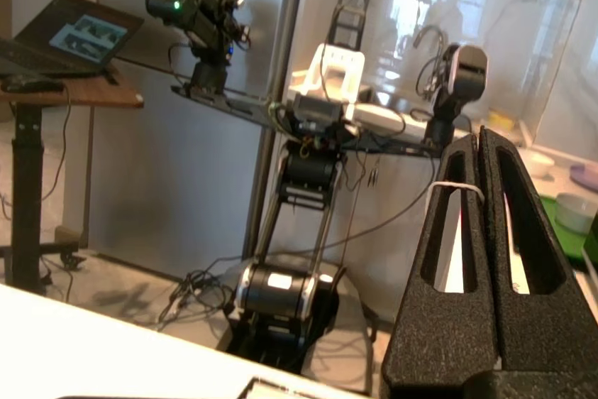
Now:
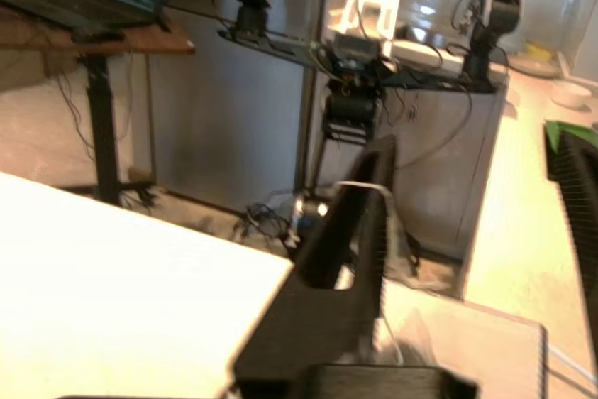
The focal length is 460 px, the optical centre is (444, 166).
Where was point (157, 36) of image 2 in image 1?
[103, 89]
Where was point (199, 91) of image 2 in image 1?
[145, 147]
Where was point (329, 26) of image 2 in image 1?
[291, 87]
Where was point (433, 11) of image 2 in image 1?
[397, 76]
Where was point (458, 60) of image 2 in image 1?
[422, 125]
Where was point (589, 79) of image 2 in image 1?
[551, 148]
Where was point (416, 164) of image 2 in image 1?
[376, 230]
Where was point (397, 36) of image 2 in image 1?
[360, 99]
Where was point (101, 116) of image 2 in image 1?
[26, 171]
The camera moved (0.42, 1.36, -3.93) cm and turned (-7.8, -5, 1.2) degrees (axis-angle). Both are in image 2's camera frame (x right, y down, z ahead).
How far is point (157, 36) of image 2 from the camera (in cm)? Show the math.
In image 1: (103, 89)
Lens distortion: small
Without the rotation = (103, 89) rotated by (7.8, 5, -1.2) degrees = (150, 36)
Disparity in x = 150 - 157 = -7 px, too small to triangulate
Estimated depth ≈ 118.8 cm
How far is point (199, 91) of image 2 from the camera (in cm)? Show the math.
In image 1: (145, 147)
Lens distortion: small
Without the rotation = (145, 147) rotated by (7.8, 5, -1.2) degrees = (195, 92)
Disparity in x = 195 - 199 = -4 px, too small to triangulate
Estimated depth ≈ 160.4 cm
